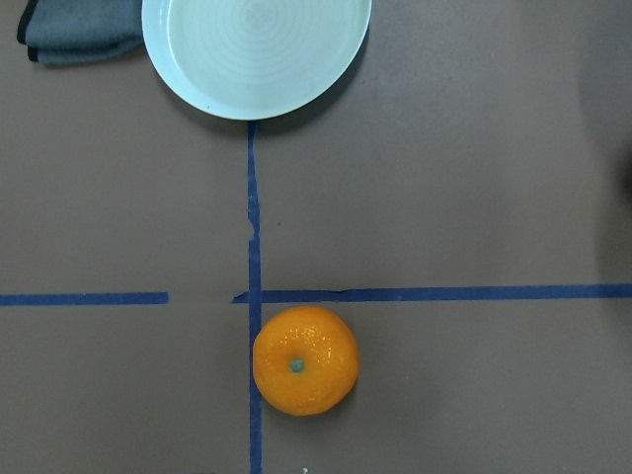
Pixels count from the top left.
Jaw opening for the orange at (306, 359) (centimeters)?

7.2 cm.

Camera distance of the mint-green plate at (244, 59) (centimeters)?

37.3 cm.

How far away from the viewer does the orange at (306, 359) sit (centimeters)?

30.0 cm.

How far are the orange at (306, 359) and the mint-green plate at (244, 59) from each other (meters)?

0.243 m.

